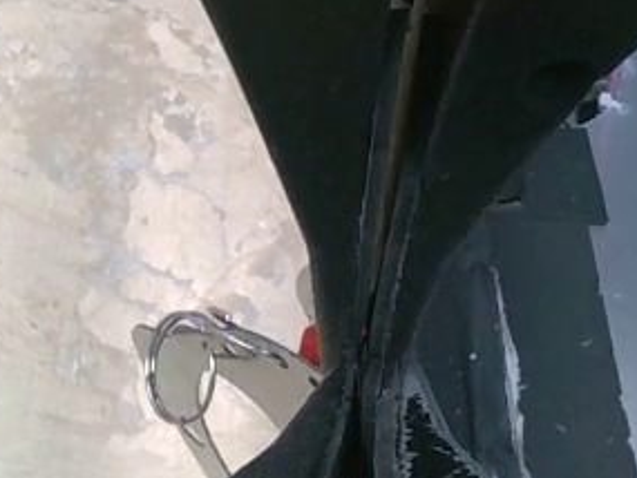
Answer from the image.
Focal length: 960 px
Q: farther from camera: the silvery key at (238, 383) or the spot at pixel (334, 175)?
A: The silvery key at (238, 383).
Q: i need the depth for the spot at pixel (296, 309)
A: 0.460 meters.
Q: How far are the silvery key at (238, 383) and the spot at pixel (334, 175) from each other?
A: 0.335 meters.
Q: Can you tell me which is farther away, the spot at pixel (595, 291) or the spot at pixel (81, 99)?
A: The spot at pixel (81, 99).
